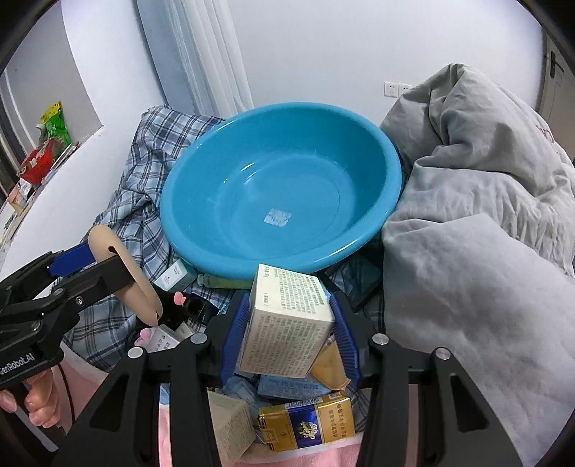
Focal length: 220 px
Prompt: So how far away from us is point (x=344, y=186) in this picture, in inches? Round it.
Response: 14

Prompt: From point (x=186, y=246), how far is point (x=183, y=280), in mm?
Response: 66

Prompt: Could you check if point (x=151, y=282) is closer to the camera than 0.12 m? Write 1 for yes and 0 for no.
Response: 0

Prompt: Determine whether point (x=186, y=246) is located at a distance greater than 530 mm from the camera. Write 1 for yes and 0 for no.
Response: 0

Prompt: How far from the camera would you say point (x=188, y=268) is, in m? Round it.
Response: 0.28

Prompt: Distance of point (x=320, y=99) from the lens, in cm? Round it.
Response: 111

